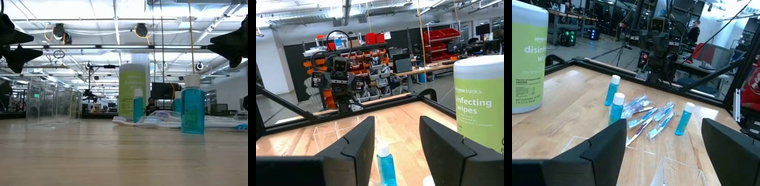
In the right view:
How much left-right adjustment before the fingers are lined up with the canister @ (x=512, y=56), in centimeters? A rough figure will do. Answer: left by 26
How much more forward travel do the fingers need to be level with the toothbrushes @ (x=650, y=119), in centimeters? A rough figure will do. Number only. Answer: 34
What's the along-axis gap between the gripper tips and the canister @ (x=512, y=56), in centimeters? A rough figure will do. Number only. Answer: 21
